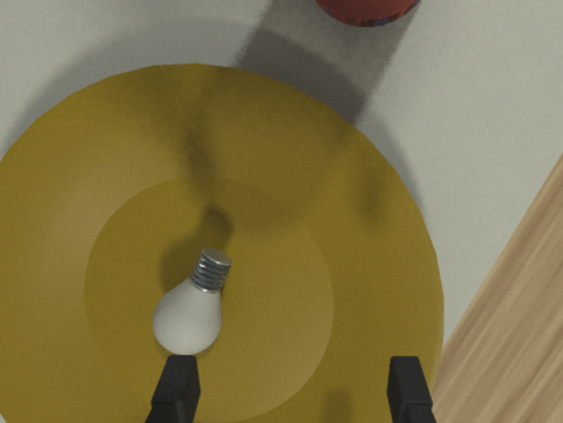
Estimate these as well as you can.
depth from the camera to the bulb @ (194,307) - 17.5 centimeters
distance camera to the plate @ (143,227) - 20.0 centimeters
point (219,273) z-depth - 17.8 centimeters
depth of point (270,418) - 20.2 centimeters
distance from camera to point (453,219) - 18.3 centimeters
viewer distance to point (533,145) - 17.5 centimeters
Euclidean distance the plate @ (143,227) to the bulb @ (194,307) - 4.8 centimeters
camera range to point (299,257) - 19.1 centimeters
